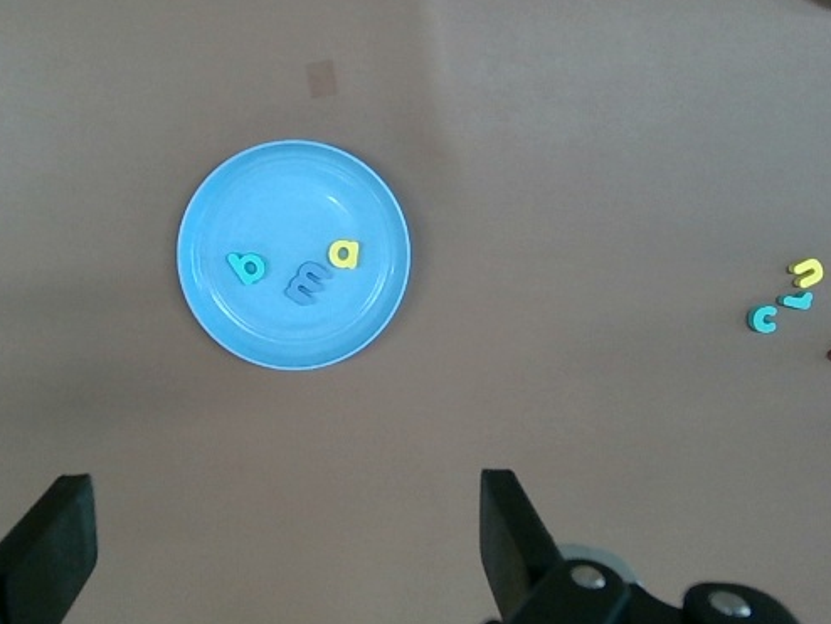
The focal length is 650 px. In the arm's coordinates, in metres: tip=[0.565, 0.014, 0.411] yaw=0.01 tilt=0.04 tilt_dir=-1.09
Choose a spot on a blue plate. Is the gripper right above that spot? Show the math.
Blue plate: at (295, 234)
Going straight down, the gripper lands at: (312, 252)
Error right in the image ≈ -0.015 m
Error up in the image ≈ 0.016 m
Image right, in the arm's axes = (cos(yaw), sin(yaw)) = (cos(0.01), sin(0.01)) = (1.000, 0.010)
Image up, in the arm's axes = (-sin(yaw), cos(yaw)) = (-0.010, 1.000)
Move = error right × image right + error up × image up = -0.015 × (1.000, 0.010) + 0.016 × (-0.010, 1.000) = (-0.015, 0.016) m
Target = tip + move = (0.565, 0.014) + (-0.015, 0.016) = (0.550, 0.030) m
Length of the move = √((-0.015)² + 0.016²) = 0.022 m
Lined up (within 0.02 m)? 0.022 ≥ 0.02, so no
